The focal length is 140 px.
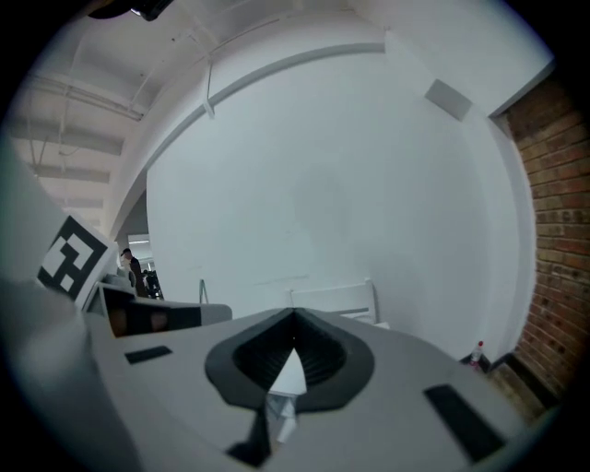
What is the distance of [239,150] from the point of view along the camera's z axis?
1.993 ft

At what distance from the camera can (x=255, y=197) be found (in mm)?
599

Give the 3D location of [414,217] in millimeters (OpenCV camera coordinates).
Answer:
(442, -72, 426)

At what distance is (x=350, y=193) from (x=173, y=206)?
3.598 ft

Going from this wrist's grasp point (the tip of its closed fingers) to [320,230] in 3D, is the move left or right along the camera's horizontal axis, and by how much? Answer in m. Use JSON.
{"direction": "right", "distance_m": 0.101}

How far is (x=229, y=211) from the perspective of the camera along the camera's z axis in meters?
0.643

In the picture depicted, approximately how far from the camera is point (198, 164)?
2.268 ft

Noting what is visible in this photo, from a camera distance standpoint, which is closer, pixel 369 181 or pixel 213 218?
pixel 369 181

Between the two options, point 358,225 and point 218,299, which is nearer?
point 358,225

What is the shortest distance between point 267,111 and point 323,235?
67.3cm

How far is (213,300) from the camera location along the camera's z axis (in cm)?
72.1

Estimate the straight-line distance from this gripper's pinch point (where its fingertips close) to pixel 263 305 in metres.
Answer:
0.607

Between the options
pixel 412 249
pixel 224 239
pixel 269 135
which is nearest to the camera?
pixel 412 249

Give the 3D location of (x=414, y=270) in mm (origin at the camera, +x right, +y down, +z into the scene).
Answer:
(454, 132, 432)

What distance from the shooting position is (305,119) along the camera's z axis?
0.513m

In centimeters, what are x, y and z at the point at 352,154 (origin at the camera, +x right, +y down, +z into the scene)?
(22.1, -31.9, 47.6)

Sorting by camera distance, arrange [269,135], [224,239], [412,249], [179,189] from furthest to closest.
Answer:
[179,189]
[224,239]
[269,135]
[412,249]

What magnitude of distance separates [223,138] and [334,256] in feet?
2.743

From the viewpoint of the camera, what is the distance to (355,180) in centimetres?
48.1

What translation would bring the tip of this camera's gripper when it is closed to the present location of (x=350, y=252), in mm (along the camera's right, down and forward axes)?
(213, 7, 395)

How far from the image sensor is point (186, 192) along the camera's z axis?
0.731m

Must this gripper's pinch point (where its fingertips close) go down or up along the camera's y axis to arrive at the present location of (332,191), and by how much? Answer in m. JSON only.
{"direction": "up", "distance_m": 0.224}

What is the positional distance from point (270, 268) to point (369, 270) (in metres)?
0.406

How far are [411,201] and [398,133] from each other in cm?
29.2

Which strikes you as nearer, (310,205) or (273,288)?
(310,205)

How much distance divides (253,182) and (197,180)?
16.17 inches

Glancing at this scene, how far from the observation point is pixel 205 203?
686 mm
